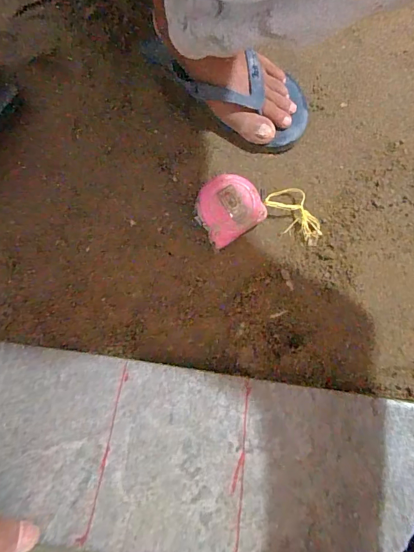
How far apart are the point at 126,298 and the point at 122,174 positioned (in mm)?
141

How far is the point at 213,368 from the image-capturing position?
374 millimetres

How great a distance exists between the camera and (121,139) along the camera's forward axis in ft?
1.428

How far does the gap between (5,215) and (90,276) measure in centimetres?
12.0

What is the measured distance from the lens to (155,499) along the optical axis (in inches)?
13.47

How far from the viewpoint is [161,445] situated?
351mm

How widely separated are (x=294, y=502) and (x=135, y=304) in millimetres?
214

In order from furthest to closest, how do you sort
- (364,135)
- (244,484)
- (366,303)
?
(364,135) > (366,303) > (244,484)

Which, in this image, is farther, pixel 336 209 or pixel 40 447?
pixel 336 209

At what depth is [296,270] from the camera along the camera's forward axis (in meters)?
0.396

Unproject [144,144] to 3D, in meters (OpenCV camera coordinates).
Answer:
(-0.073, -0.155, 0.428)

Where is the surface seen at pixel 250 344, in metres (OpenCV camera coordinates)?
(0.043, 0.061, 0.377)

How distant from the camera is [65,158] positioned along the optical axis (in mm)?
433

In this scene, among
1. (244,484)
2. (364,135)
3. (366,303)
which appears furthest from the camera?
(364,135)

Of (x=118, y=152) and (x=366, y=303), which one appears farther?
(x=118, y=152)

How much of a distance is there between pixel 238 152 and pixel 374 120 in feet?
0.565

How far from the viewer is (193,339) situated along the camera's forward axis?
0.385 metres

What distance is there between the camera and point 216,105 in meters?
0.403

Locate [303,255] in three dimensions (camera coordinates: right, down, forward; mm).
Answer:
(102, -24, 399)

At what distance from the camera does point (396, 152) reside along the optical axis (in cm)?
41.5

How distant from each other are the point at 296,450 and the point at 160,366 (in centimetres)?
13.5

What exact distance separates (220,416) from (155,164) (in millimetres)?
264

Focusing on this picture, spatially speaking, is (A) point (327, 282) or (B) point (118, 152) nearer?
(A) point (327, 282)
